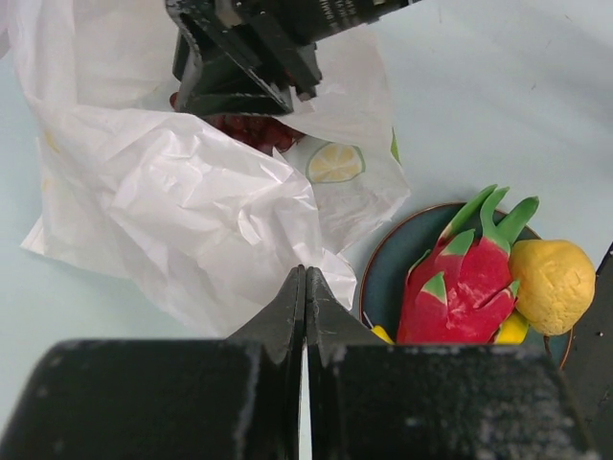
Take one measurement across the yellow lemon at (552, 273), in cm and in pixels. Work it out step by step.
Actual size ~ 8.5 cm
Endpoints: (552, 241), (552, 334)
Apparent size = 334 - 241 = 93 px
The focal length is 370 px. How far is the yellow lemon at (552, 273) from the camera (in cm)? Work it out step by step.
Depth = focal length * actual size / apparent size = 370 * 8.5 / 93 = 33.8 cm
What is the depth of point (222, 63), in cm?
20.1
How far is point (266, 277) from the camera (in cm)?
15.2
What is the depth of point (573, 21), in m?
0.454
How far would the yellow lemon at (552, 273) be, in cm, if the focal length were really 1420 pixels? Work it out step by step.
Depth = focal length * actual size / apparent size = 1420 * 8.5 / 93 = 129.8 cm
